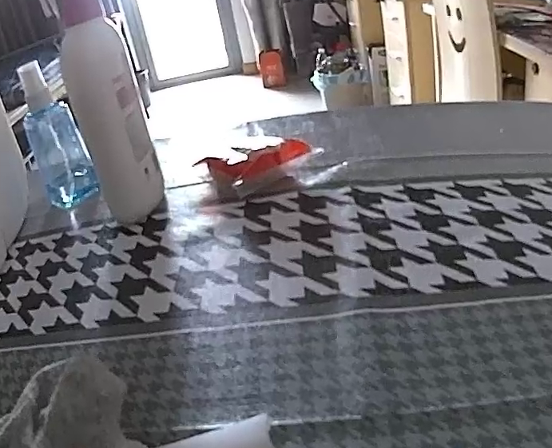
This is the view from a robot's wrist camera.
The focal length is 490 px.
From the viewpoint, the blue spray bottle at (55, 147) is farther than point (123, 343) by approximately 13.8 centimetres.
The sock at (75, 428) lies at roughly 15.5 centimetres from the camera.
Straight-line distance, the sock at (75, 428) to the blue spray bottle at (55, 147): 27.9 centimetres.
Between point (367, 167) and point (387, 235), the nearer to the camera turns out to be point (387, 235).
Point (315, 423) lies at a distance from point (263, 412) of about 2.3 centimetres.
distance from point (367, 167) to point (1, 148) is roughly 29.2 centimetres
The z-distance from the camera to point (1, 148) is 36.0 centimetres.
